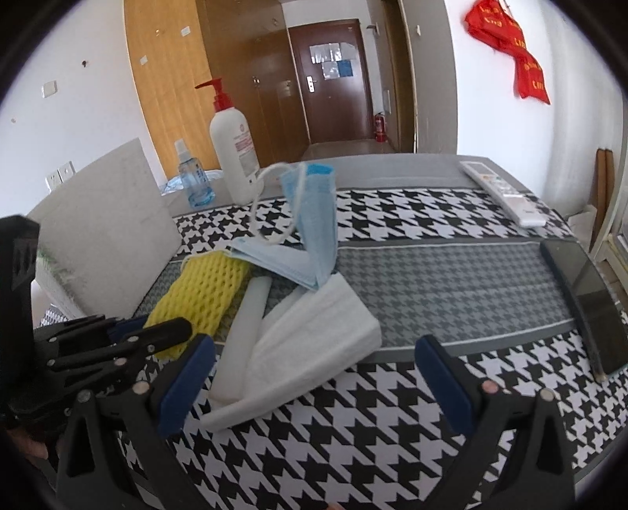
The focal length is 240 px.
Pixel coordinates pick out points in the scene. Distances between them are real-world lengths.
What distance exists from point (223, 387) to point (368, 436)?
8.9 centimetres

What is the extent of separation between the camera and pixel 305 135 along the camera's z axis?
321.9 centimetres

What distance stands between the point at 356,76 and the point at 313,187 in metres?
3.734

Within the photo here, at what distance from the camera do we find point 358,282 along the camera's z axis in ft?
0.628

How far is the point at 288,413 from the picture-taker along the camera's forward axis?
4.83 inches

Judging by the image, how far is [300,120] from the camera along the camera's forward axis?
2.893m

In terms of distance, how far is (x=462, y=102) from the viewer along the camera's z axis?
2.641ft

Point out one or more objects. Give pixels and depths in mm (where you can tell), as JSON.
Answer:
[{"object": "tissues", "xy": [314, 334], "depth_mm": 131}, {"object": "dark phone", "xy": [585, 302]}, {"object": "net", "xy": [204, 290]}, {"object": "small spray bottle", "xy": [192, 177], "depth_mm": 351}, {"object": "remote", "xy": [502, 192], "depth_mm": 228}, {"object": "white pump bottle", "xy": [236, 157], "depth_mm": 295}]

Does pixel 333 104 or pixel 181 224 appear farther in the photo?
pixel 333 104

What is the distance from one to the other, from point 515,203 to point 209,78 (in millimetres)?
1484

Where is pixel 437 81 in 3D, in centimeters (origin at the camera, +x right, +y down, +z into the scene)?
(71.6, -107.8, 94.6)

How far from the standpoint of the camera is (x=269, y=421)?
0.120 metres

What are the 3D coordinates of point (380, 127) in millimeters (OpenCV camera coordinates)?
(949, -2016, 2960)

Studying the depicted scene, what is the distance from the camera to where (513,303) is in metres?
0.142

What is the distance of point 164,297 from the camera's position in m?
0.161

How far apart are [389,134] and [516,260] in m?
3.269

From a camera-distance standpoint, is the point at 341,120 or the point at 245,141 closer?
the point at 245,141

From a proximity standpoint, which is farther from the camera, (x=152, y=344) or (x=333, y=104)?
(x=333, y=104)
